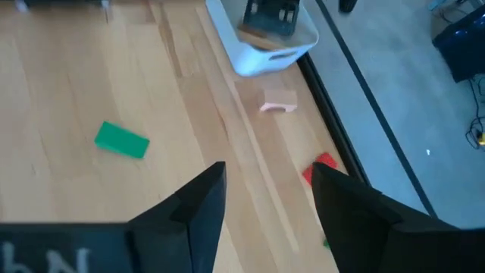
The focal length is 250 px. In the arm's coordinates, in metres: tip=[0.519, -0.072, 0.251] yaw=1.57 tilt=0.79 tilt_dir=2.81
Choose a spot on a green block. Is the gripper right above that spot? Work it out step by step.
Green block: pixel (121, 140)
Spot straight below the gripper: (190, 215)
Offset right in the image ~ -0.099 m
Offset up in the image ~ 0.089 m
Image right, in the arm's axes = (cos(yaw), sin(yaw)) = (cos(1.57), sin(1.57)) = (0.001, 1.000)
Image up, in the arm's axes = (-sin(yaw), cos(yaw)) = (-1.000, 0.001)
Move = offset right * image right + offset up * image up = -0.099 * (0.001, 1.000) + 0.089 * (-1.000, 0.001) = (-0.089, -0.099) m
Goal = tip + move = (0.519, -0.072) + (-0.089, -0.099) = (0.430, -0.171) m
Length of the move = sqrt((-0.089)**2 + (-0.099)**2) = 0.133 m
Lined up (within 0.02 m)? 0.133 >= 0.02, so no
